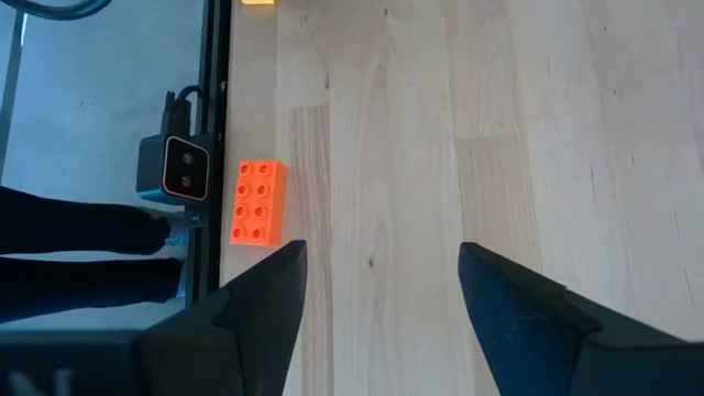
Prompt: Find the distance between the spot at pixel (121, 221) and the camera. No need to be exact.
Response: Roughly 87 centimeters.

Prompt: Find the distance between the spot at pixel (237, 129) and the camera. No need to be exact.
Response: Roughly 31 centimeters.

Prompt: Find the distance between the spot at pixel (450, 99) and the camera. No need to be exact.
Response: Roughly 26 centimeters.

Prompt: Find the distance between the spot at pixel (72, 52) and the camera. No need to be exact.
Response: Roughly 144 centimeters.

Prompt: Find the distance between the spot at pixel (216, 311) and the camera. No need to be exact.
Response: Roughly 6 centimeters.

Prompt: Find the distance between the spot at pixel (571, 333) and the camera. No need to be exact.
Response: Roughly 6 centimeters.

